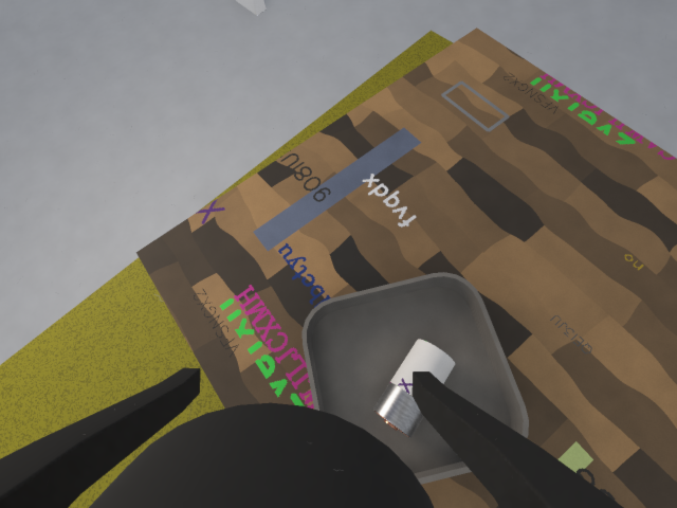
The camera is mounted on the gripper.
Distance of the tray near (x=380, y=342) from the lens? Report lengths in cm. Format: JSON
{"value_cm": 24.8}

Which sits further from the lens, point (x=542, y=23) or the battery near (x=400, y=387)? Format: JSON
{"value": "point (x=542, y=23)"}

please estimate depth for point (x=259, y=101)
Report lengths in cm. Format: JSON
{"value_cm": 127.6}

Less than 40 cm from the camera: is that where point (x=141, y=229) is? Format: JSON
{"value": false}

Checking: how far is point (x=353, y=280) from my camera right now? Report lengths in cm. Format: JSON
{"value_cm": 27.0}

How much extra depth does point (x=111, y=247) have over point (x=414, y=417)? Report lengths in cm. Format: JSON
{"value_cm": 89.2}

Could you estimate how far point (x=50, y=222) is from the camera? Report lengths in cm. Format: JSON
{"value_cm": 115.5}

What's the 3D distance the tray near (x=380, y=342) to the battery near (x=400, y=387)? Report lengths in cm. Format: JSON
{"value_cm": 4.0}

